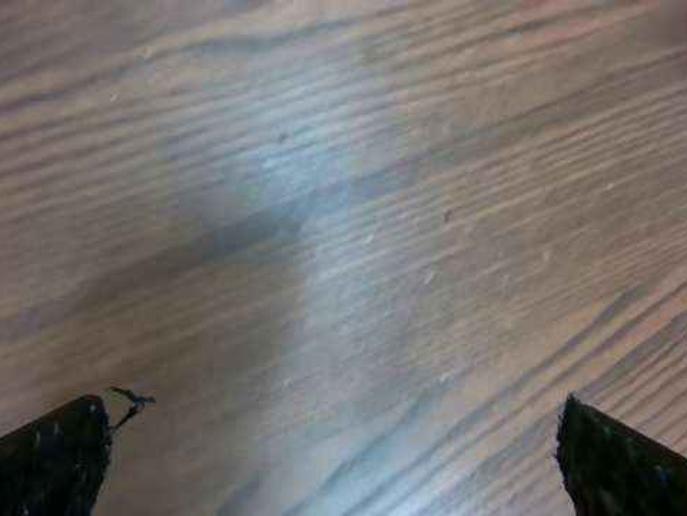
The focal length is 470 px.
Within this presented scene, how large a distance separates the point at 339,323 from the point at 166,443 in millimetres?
78

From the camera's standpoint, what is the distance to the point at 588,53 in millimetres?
202

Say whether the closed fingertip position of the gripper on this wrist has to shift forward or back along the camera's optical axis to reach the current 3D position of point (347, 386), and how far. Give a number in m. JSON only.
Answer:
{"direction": "forward", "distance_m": 0.089}

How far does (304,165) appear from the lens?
179 mm

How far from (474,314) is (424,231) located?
0.134ft

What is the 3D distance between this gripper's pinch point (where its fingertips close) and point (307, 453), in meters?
0.10

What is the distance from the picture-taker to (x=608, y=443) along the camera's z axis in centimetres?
7.8

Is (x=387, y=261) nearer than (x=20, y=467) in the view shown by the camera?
No

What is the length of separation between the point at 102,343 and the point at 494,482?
168mm

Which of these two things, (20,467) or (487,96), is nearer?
(20,467)

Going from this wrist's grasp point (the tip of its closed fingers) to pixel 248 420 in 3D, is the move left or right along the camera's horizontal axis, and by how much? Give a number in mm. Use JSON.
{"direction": "left", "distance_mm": 35}

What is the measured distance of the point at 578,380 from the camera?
20.5 centimetres

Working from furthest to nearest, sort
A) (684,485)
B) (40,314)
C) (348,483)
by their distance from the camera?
(348,483) → (40,314) → (684,485)

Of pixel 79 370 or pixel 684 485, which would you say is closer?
pixel 684 485

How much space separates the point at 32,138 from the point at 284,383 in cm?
12.6

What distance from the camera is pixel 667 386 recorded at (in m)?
0.21

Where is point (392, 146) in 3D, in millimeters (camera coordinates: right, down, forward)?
(20, -44, 186)

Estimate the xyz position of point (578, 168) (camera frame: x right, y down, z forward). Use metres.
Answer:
(0.102, -0.039, 0.202)

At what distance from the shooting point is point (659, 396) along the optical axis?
0.699 feet

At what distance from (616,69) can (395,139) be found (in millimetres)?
108

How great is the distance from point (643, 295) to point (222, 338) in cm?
18.5

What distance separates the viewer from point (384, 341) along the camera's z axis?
0.19 meters

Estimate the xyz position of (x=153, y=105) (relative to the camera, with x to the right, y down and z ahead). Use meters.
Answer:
(-0.069, -0.056, 0.168)

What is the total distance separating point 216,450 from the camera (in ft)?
0.57

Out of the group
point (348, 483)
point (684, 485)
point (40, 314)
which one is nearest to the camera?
point (684, 485)

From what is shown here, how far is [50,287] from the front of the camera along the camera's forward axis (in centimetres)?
16.3

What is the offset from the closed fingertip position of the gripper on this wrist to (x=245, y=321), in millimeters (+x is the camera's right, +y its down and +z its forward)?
(-36, -10, 81)
